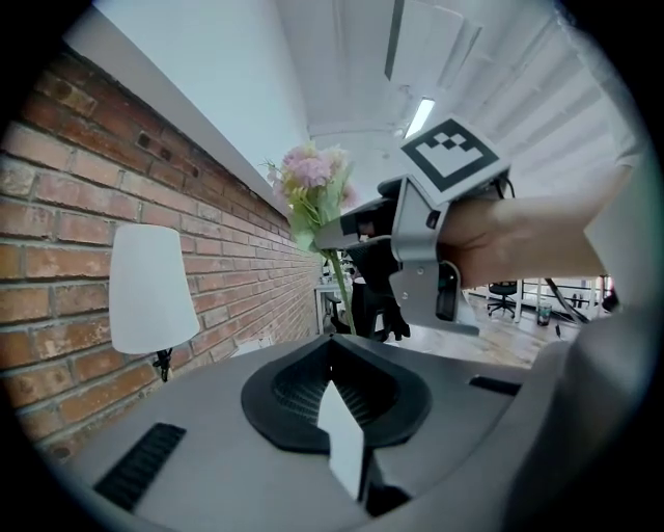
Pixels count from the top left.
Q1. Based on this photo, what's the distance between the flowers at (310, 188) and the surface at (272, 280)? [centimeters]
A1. 81 cm.

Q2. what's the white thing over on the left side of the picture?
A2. a lamp with a white shade

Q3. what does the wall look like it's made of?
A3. reddish brick

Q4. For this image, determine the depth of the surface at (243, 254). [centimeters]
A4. 62 cm.

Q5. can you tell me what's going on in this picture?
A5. a person's arm with a gripper device that has a black and white marker on it is holding a bunch of pink flowers next to a brick wall and a white lamp, in a room with a white ceiling.

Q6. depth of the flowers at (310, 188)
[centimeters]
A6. 17 cm.

